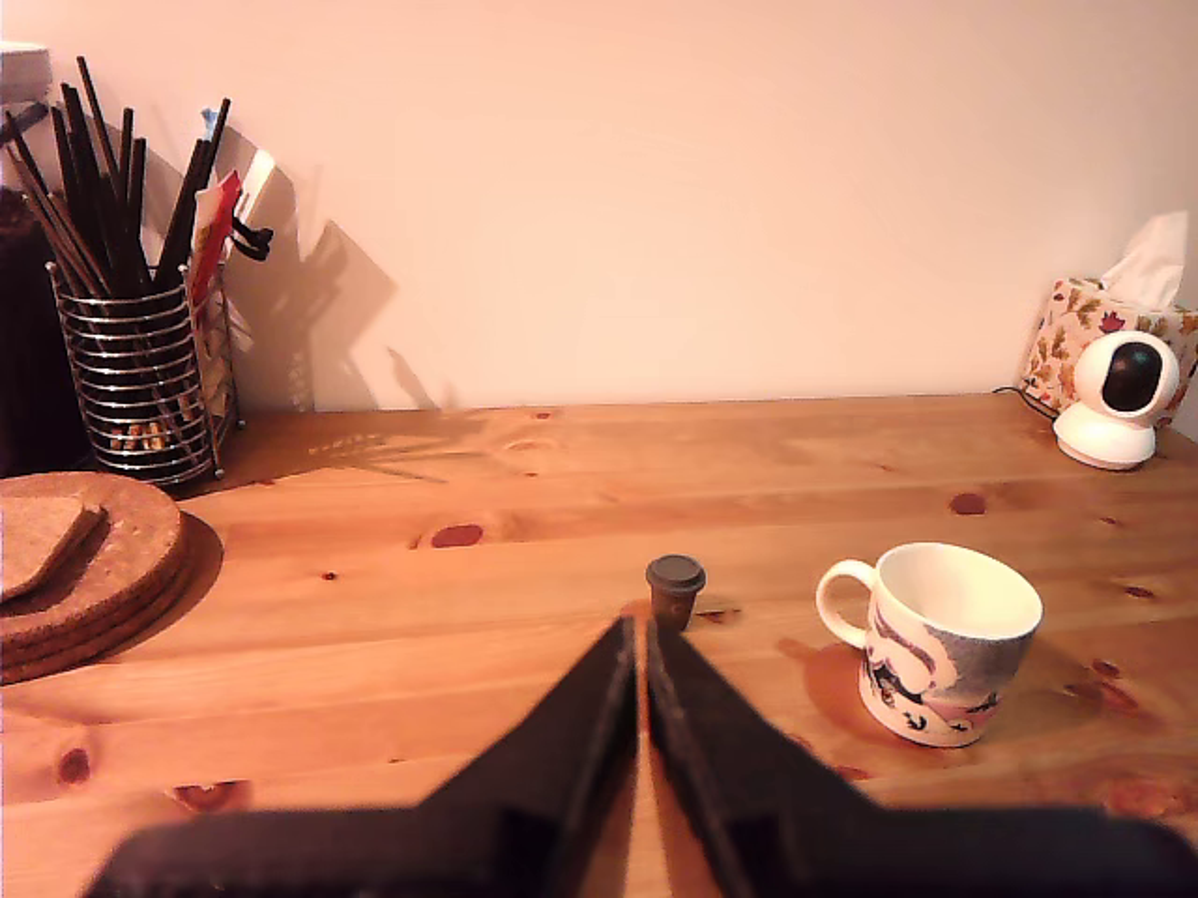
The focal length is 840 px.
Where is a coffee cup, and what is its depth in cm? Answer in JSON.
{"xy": [931, 642], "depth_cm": 42.3}
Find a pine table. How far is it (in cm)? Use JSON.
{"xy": [414, 620], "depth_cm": 51.8}
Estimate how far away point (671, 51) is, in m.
0.667
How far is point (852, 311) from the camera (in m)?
0.821
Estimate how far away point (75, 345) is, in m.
0.568
